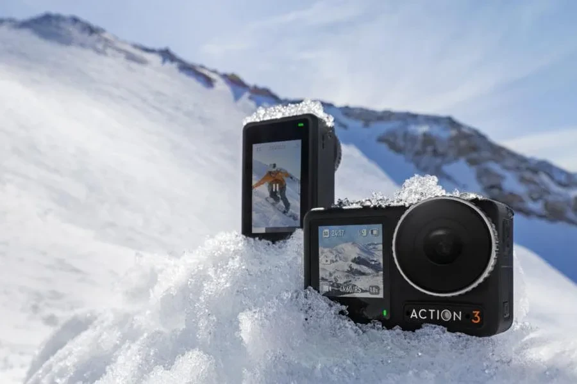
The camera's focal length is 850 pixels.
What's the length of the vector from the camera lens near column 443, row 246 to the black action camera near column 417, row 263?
1.2 centimeters.
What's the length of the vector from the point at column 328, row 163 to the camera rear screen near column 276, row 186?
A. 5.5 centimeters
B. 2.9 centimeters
B.
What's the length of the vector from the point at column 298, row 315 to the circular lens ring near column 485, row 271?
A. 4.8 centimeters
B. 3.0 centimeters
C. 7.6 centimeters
C.
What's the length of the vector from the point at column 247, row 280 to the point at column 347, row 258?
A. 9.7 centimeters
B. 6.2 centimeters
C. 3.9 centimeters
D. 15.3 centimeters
B.
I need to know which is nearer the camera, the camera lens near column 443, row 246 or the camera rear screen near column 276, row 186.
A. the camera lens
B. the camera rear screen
A.
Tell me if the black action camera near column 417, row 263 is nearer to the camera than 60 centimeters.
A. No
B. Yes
B.
